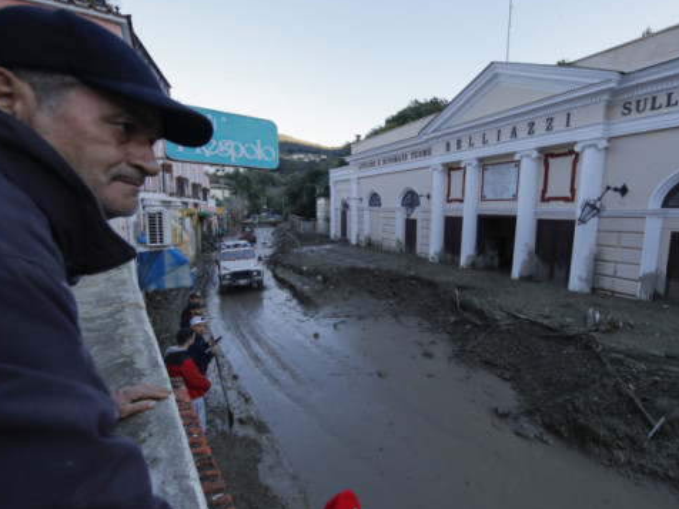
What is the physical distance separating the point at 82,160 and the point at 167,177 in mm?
20983

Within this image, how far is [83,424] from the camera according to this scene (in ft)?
2.28

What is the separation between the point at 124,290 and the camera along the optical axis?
4.95 metres

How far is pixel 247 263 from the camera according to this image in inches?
558

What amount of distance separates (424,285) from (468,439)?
691 centimetres

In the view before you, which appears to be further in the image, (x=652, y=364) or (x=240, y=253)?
(x=240, y=253)

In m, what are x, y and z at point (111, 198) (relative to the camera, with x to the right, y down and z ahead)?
(-0.71, -0.18, 1.25)

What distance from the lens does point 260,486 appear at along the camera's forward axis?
4456mm

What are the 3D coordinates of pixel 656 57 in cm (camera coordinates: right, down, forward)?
(826, -511, 765)

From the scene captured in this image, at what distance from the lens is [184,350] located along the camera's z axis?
5.13m

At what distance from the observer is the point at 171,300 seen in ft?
44.1

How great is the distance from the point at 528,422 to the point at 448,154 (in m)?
11.6

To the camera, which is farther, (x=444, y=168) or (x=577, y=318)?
(x=444, y=168)

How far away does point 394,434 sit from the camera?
5.13m

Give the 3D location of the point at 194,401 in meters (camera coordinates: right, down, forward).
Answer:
(-1.87, 1.98, 5.11)

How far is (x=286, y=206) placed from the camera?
4916cm

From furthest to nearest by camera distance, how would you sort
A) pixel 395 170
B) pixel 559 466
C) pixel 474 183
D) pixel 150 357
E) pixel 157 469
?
1. pixel 395 170
2. pixel 474 183
3. pixel 559 466
4. pixel 150 357
5. pixel 157 469

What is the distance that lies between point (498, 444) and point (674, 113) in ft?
29.4

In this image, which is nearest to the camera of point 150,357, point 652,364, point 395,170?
point 150,357

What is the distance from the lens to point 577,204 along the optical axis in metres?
9.40

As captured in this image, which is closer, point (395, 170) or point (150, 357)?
point (150, 357)

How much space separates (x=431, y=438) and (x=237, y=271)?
10.5 meters

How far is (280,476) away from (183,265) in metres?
6.68
